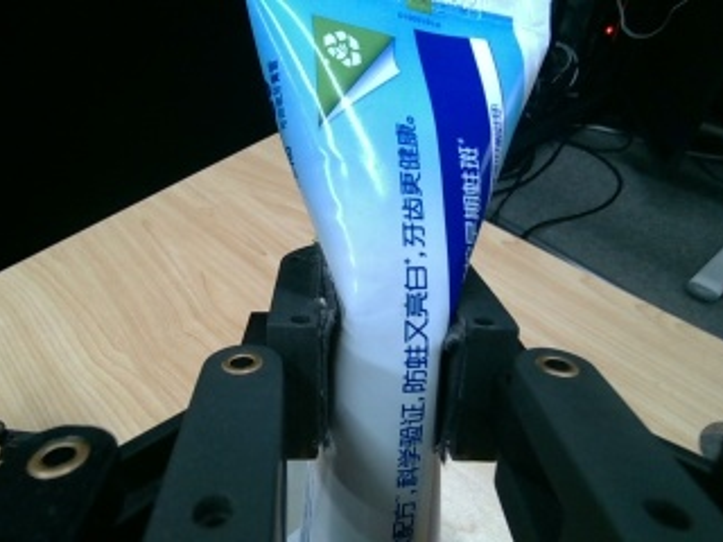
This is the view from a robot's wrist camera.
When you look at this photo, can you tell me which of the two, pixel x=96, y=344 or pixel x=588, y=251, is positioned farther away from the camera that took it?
Pixel x=588, y=251.

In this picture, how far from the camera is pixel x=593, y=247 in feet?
4.6 ft.

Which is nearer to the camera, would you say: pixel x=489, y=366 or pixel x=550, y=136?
Pixel x=489, y=366.

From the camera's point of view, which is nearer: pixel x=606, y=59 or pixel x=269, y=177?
Pixel x=269, y=177.

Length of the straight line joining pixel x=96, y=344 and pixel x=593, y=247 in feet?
4.4 ft.

